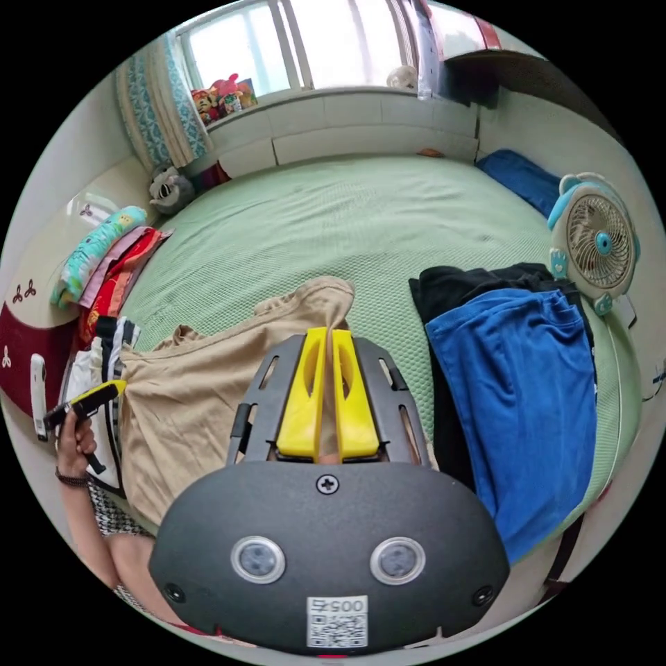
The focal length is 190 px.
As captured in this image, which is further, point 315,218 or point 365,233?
point 315,218

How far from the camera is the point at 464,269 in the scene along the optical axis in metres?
0.360

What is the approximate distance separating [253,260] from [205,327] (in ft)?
0.702

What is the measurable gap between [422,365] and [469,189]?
914 millimetres

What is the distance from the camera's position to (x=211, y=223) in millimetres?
701

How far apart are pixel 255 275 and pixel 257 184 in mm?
982

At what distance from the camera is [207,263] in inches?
19.71

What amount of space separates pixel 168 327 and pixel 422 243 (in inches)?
26.82

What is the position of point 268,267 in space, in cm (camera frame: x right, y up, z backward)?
(-16.4, 16.9, -43.6)

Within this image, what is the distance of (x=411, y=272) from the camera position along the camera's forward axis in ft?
1.214

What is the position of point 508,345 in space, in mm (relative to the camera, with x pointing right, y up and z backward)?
(195, -9, -166)

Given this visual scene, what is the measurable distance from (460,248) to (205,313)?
2.113ft

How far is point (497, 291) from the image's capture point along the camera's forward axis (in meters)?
0.197

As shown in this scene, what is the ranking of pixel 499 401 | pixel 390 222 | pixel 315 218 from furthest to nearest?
pixel 315 218, pixel 390 222, pixel 499 401

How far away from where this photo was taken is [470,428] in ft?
0.546

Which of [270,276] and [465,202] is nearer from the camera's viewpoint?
[270,276]

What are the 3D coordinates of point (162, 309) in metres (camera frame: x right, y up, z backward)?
(-0.524, 0.085, -0.444)

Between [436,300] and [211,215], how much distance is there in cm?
109.9

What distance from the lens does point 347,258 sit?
1.338 ft

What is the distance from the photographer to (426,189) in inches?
23.83

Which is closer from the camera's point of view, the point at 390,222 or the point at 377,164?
the point at 390,222

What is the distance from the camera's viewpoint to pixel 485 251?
38.7cm

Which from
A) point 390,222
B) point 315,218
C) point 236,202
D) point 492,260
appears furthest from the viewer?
point 236,202
